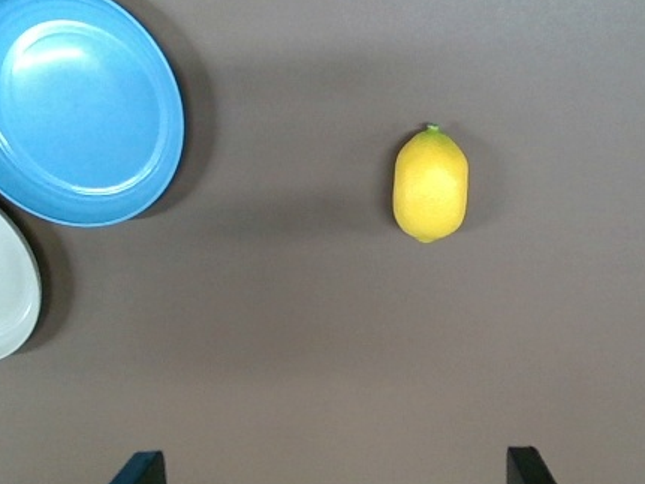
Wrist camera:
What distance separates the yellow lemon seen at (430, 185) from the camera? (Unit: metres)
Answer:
About 0.426 meters.
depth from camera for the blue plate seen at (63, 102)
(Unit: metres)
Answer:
About 0.503 meters.
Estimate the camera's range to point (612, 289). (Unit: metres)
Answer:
About 0.492 meters.
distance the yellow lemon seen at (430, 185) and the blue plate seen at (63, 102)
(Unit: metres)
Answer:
About 0.314 meters.
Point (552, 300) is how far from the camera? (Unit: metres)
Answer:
About 0.505 meters.
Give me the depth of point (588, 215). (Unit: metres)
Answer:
About 0.472 meters.
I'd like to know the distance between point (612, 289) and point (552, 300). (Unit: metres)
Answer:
About 0.053 meters.
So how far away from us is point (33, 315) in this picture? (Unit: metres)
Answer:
About 0.569 meters.
